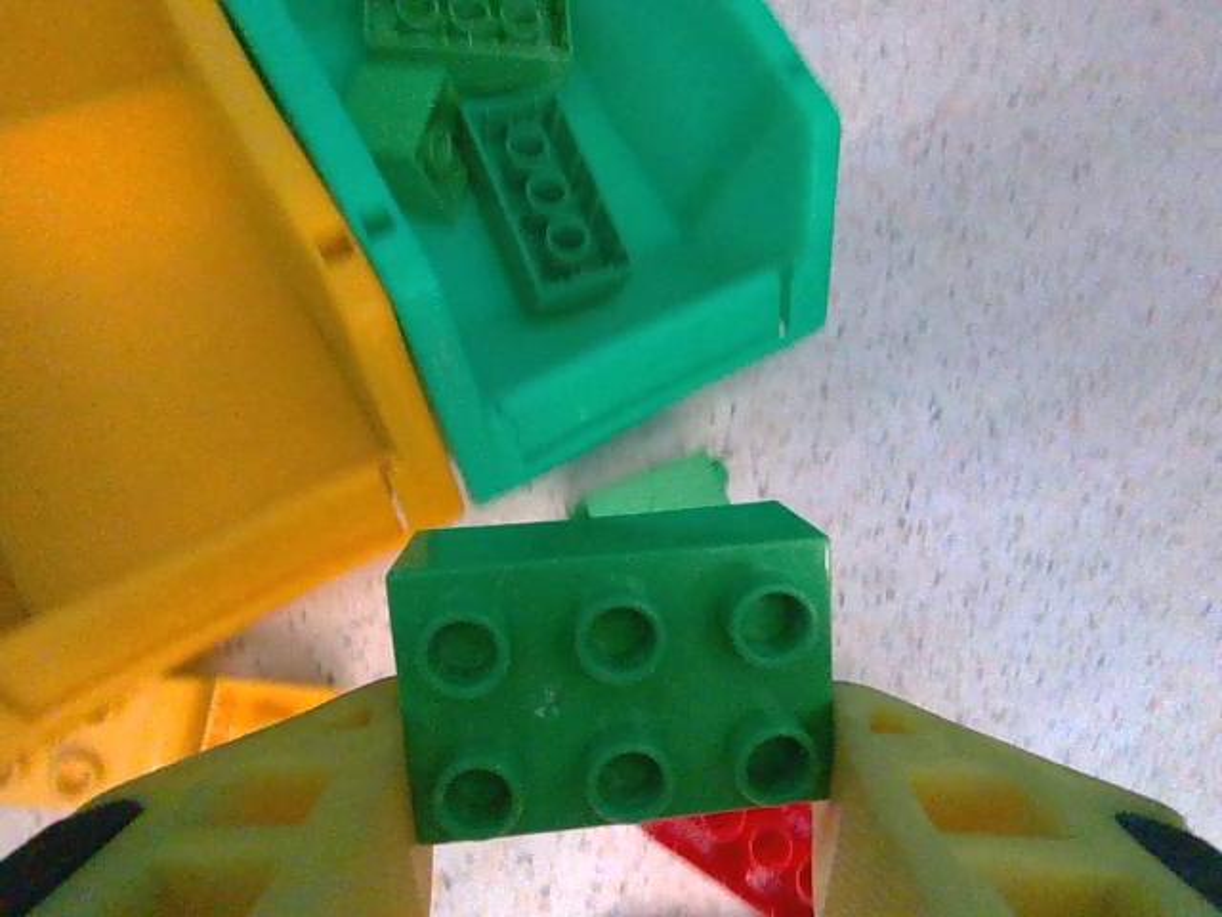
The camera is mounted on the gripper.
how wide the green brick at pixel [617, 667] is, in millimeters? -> 48 millimeters
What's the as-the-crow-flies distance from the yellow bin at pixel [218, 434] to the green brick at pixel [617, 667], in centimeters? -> 17.4 centimeters
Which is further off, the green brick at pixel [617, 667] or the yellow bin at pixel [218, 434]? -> The yellow bin
